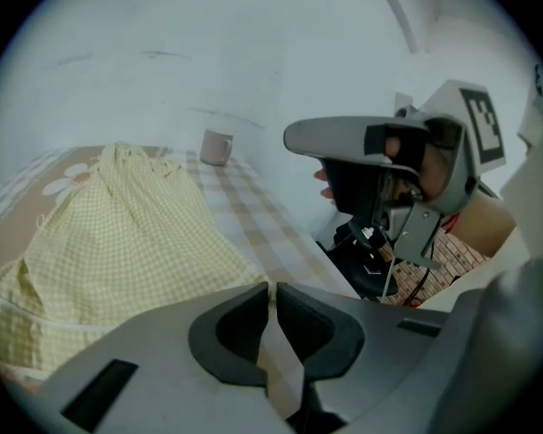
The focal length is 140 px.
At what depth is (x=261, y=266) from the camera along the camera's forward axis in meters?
0.17

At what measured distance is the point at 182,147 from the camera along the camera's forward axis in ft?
1.24

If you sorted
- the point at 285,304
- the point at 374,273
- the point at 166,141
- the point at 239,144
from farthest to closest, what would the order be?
the point at 374,273, the point at 239,144, the point at 166,141, the point at 285,304

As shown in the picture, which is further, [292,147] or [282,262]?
[282,262]

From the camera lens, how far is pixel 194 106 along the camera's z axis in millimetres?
318

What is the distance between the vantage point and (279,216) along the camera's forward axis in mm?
276

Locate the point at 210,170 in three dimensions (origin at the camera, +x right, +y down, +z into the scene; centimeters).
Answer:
(-15.7, -11.9, 32.4)

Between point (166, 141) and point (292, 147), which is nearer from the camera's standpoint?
point (292, 147)

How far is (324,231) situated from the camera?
1.38 meters

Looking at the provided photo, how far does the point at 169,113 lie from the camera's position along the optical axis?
0.29m

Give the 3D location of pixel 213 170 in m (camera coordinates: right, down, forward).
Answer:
(-0.151, -0.122, 0.333)

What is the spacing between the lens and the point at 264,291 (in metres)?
0.09

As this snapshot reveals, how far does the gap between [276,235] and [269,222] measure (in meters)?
0.03

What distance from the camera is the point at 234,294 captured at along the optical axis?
82 mm

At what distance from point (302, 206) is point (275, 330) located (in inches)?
33.22

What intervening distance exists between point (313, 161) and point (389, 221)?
2.248 ft

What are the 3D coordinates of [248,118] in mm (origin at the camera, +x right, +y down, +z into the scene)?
(-81, -346, 419)

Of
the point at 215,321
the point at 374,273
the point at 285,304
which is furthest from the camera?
the point at 374,273

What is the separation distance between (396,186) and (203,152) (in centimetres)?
41.5

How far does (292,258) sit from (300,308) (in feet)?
0.41

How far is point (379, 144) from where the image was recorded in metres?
0.07

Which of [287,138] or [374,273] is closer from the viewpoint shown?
[287,138]

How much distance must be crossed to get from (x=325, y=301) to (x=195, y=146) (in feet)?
1.72
